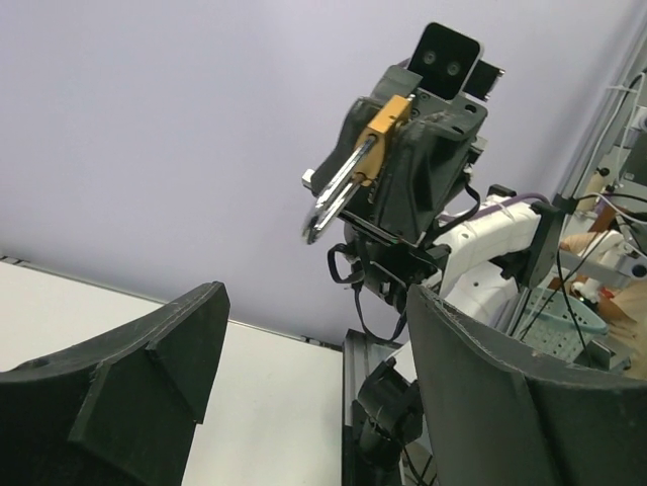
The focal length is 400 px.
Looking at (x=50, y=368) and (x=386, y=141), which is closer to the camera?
(x=50, y=368)

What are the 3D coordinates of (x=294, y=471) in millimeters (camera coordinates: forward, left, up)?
(518, 44, -295)

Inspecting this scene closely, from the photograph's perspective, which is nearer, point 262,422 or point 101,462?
point 101,462

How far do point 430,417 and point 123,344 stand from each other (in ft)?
0.27

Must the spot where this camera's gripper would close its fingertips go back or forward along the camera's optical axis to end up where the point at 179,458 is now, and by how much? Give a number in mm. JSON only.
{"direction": "back", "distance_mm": 46}

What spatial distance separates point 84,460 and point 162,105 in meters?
0.72

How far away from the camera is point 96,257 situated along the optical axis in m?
0.80

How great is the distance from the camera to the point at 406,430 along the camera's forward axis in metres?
0.49

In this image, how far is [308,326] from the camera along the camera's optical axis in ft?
2.75

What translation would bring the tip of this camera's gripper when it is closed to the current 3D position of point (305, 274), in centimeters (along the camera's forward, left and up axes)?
(64.3, 3.9, -4.0)

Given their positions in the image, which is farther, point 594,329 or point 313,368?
point 594,329

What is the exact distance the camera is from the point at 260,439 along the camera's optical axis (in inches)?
21.51

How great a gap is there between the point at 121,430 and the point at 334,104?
0.65 m

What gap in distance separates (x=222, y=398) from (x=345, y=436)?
0.630 feet

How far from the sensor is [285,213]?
2.444 ft

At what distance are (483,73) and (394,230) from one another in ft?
0.46

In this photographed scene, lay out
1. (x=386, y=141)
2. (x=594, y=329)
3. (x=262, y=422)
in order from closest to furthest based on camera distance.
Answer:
(x=386, y=141) → (x=262, y=422) → (x=594, y=329)

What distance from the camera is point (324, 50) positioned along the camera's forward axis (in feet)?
2.08

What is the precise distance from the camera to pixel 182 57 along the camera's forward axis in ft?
2.12

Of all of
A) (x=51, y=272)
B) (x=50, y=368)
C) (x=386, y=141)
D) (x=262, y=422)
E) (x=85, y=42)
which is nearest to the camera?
(x=50, y=368)

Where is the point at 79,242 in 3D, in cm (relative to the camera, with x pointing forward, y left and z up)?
(78.8, 50.0, 0.9)

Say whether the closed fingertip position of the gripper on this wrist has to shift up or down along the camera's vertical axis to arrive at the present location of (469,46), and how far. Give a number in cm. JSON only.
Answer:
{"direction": "up", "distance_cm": 14.5}

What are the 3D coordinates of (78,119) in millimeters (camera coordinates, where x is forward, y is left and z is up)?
(696, 443, 225)

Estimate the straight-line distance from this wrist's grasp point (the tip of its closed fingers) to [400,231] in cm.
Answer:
7.1

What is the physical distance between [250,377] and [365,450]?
21.9cm

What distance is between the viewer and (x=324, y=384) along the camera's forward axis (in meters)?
0.69

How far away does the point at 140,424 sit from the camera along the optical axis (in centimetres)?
8.2
